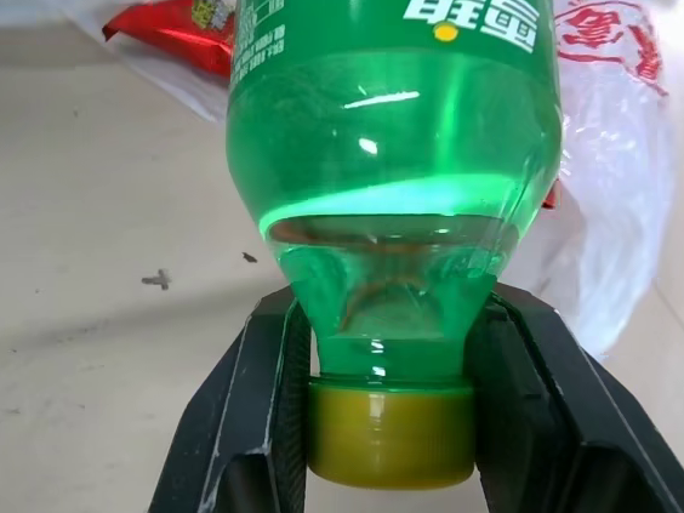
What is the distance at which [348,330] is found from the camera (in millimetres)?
71

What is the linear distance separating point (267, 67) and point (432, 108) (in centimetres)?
2.4

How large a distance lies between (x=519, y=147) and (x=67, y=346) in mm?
139

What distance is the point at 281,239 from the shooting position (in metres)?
0.074

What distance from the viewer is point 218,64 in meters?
0.192

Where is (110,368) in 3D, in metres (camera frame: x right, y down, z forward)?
(-0.070, 0.034, 0.143)

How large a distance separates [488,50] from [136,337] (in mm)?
131

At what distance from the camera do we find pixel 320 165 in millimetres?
66

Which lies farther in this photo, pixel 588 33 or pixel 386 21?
pixel 588 33

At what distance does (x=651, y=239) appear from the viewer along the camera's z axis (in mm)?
163

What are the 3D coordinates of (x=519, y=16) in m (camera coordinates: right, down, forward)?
(0.025, -0.034, 0.068)

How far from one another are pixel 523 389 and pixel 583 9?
0.726ft

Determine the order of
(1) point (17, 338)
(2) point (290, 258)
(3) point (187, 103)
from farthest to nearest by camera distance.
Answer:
(3) point (187, 103) → (1) point (17, 338) → (2) point (290, 258)

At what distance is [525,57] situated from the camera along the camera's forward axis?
0.067m

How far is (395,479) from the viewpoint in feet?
0.228

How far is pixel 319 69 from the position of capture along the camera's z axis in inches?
2.59

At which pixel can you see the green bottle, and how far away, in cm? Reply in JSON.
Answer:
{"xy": [389, 161], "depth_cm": 6.4}
